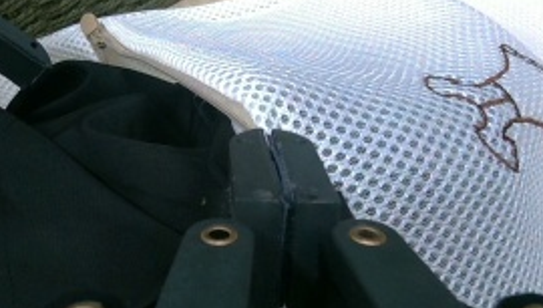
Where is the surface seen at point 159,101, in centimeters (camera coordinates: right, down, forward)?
(-5.4, -2.5, 20.5)

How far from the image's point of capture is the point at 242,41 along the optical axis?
253 millimetres

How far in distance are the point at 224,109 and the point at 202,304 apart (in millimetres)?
108

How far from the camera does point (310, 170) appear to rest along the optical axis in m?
0.091

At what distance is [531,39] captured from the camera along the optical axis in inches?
11.39

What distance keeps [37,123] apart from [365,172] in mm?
151

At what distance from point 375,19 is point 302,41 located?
0.147 ft

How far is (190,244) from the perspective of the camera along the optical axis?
0.070m

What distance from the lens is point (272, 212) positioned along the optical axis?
0.267 ft

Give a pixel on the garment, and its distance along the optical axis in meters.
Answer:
(53, 230), 0.178 meters

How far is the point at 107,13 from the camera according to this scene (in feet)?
0.942

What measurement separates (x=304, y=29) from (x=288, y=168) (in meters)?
0.190

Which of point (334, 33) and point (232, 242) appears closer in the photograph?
point (232, 242)

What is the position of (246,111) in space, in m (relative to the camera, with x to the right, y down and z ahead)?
(-0.009, -0.014, 0.144)

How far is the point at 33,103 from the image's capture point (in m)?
0.196

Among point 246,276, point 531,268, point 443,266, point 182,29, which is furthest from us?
point 182,29

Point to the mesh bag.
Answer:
(429,29)

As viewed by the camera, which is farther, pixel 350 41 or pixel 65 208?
pixel 350 41

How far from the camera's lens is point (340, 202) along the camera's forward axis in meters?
0.086
